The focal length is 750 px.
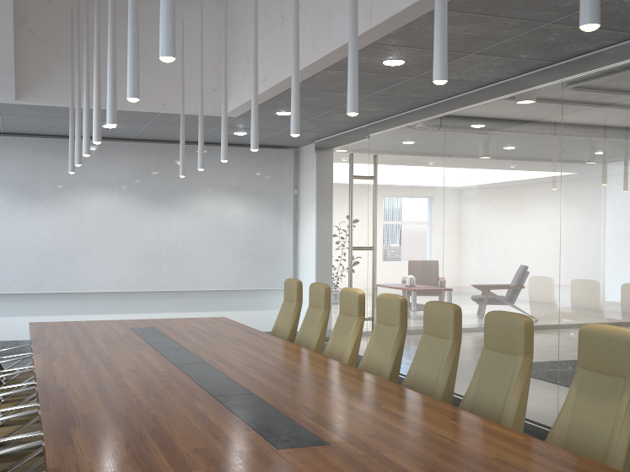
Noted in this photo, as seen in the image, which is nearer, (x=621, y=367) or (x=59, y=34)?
(x=621, y=367)

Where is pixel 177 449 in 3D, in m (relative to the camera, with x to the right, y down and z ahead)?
(-0.63, 0.98, 3.39)

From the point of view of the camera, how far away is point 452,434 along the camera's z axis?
377 cm

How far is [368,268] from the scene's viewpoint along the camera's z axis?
10.7 m

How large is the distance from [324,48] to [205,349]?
9.37 ft

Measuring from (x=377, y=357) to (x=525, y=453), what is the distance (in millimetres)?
2923

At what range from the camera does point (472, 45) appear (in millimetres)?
6415

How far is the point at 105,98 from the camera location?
918 cm

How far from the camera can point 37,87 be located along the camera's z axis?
8.88m

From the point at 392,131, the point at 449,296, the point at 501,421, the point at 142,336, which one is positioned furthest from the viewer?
the point at 392,131

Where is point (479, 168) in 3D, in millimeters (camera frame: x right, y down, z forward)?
(1776, -733, 8240)

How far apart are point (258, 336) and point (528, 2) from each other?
3.91 m

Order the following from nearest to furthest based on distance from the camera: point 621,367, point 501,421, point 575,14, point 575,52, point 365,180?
point 621,367 < point 501,421 < point 575,14 < point 575,52 < point 365,180

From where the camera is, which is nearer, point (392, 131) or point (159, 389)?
point (159, 389)

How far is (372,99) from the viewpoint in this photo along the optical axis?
8.80 meters

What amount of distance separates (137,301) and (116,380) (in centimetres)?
764

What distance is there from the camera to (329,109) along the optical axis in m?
9.44

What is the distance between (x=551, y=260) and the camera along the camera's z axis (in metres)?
7.15

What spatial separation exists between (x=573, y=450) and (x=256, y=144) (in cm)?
355

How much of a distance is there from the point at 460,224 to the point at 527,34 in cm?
288

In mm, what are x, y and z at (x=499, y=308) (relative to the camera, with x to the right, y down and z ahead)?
(1912, 751, 7877)

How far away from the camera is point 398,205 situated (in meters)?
9.92
